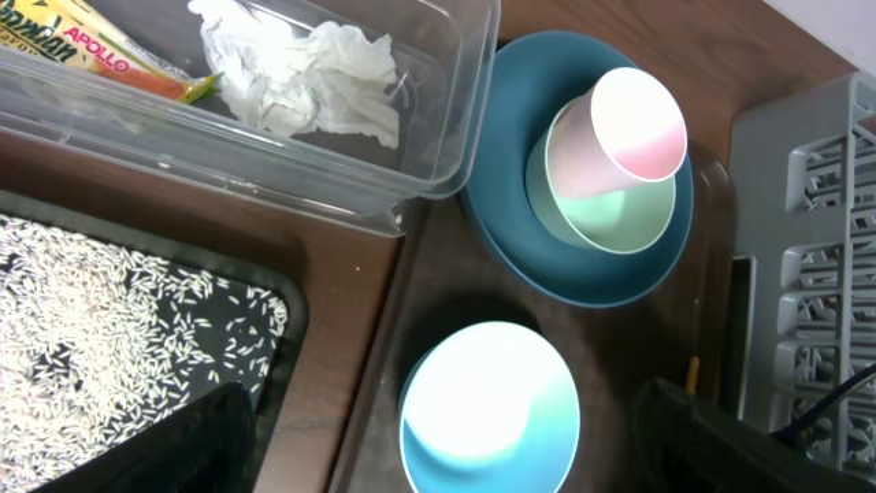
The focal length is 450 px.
From the viewpoint of the camera, is the dark blue plate at (555,62) to the right or left of the tissue?

right

Which 3D move takes the pale green bowl at (616,223) to the dark blue plate at (555,62), stated as camera left/right, up/down and forward/back distances? Give it in centimeters.

4.9 left, 12.4 up and 0.6 back

Which way, left or right, should the pale blue-white bowl at (490,411) be dragged across the image to reach the brown serving tray at (627,344)?

right

In this photo, which way must the tissue travel vertically to reach the brown serving tray at (627,344): up or down?

down

Which way along the image's horizontal axis does the tissue need to go to meet the pink cup? Reply with left or right.

right

In this photo, which way must the pale blue-white bowl at (490,411) travel vertically to reach the tissue: up or down?

up

Picture-wise, is the brown serving tray at (627,344) up or down from the pink cup?

down

